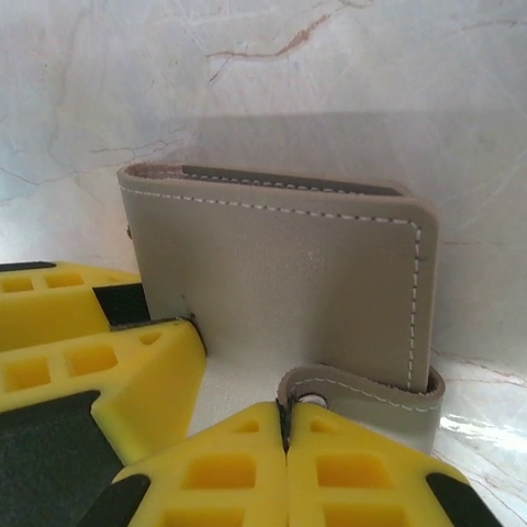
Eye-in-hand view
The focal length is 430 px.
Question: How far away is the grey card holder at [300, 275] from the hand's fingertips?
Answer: The gap between the jaw tips and the grey card holder at [300, 275] is about 3.3cm.

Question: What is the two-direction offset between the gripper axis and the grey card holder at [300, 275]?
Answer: The in-plane displacement from the gripper axis to the grey card holder at [300, 275] amounts to 0.3cm right and 3.1cm up.

